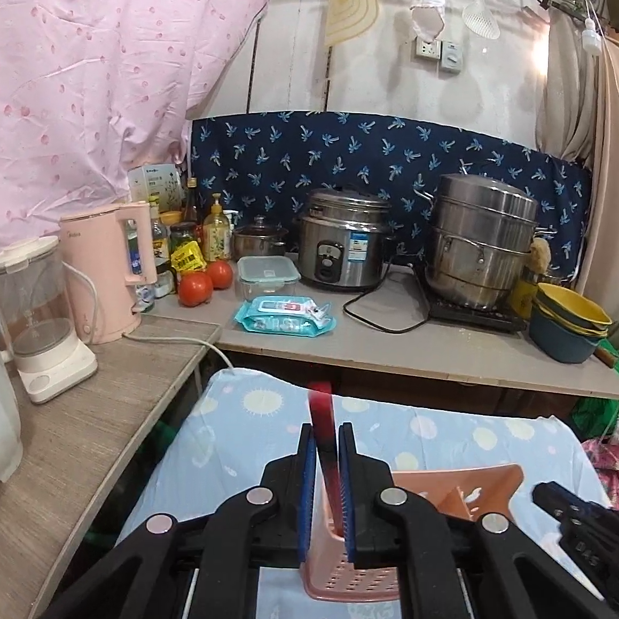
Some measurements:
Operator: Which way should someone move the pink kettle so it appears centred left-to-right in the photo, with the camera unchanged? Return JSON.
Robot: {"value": "right"}
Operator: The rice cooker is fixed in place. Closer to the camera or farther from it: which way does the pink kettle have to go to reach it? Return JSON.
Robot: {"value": "farther"}
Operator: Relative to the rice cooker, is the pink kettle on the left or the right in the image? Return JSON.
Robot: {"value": "left"}
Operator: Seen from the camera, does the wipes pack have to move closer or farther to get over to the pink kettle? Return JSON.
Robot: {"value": "closer"}
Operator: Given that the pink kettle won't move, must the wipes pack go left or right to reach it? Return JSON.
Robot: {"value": "left"}
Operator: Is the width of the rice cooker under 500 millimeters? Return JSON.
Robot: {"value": true}
